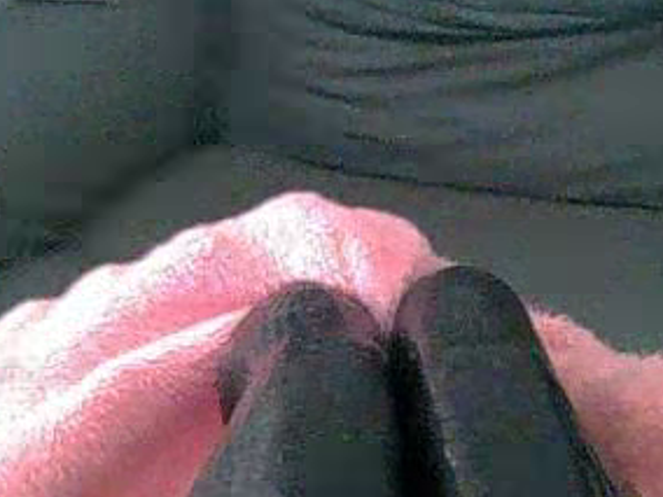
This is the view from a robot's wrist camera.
Looking at this photo, what's the depth of pixel (528, 428), in centimetres? No need to be exact. Leave out the unit.
=> 7
Looking at this photo, what's the depth of pixel (269, 236), in centimetres? No need to be exact. Leave out the unit.
=> 12
Looking at this photo, what's the depth of pixel (391, 180), in centimetres? No need to be exact. Leave out the unit.
=> 89
Looking at this photo, what's the depth of pixel (239, 157), in centimetres? No need to be exact. Leave out the unit.
=> 92
Looking at this photo, what's the depth of pixel (78, 449), in centimetres? No need to be exact. Leave out the unit.
=> 9
Looking at this photo, what's the depth of pixel (416, 136), in centimetres? No need to be exact. Leave out the unit.
=> 87
Give an estimate of the distance between pixel (391, 180) and pixel (416, 136). Use centimetres. No need to be exact. Leave out the unit.
=> 5
